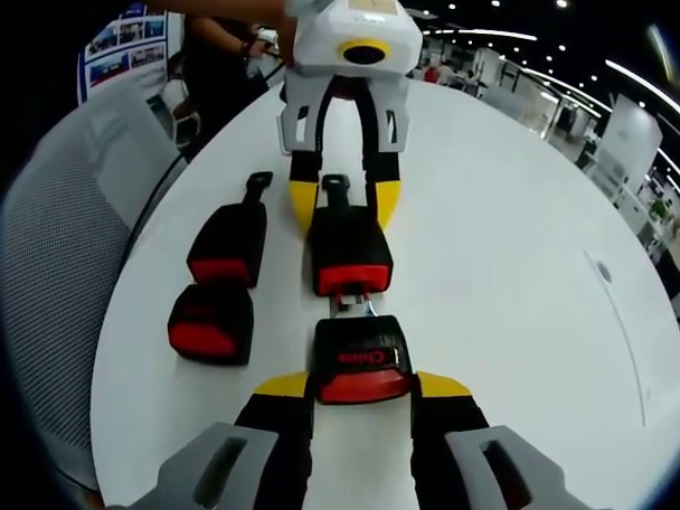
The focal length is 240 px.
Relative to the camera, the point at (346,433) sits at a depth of 104 millimetres.
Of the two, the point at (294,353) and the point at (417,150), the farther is the point at (417,150).
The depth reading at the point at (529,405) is 102 millimetres.
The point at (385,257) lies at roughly 148 millimetres from the camera.
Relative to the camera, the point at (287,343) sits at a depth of 139 millimetres.
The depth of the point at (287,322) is 148 millimetres.
